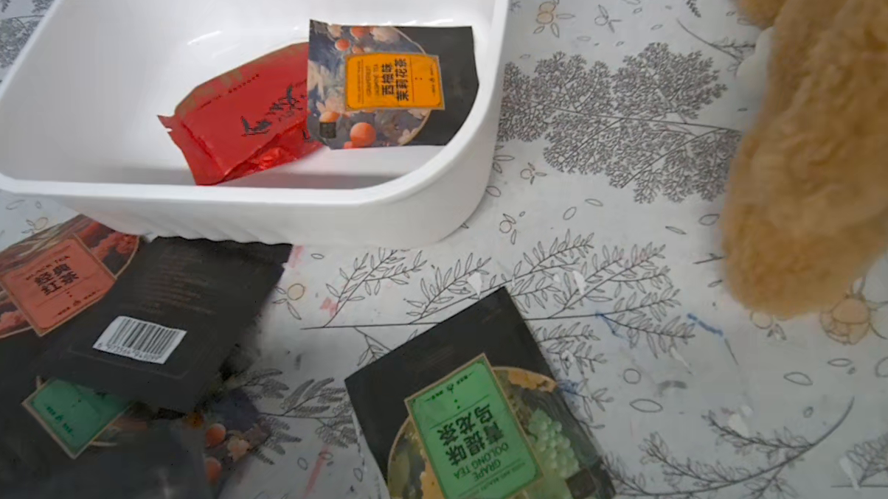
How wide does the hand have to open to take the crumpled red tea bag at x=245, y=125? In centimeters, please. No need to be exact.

7 cm.

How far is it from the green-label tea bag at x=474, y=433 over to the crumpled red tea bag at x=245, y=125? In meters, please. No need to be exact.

0.18 m.

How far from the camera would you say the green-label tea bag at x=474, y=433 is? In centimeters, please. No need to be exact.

19 cm.

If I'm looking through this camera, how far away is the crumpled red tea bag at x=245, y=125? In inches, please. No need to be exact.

10 in.

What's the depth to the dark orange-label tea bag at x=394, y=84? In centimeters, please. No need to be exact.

26 cm.

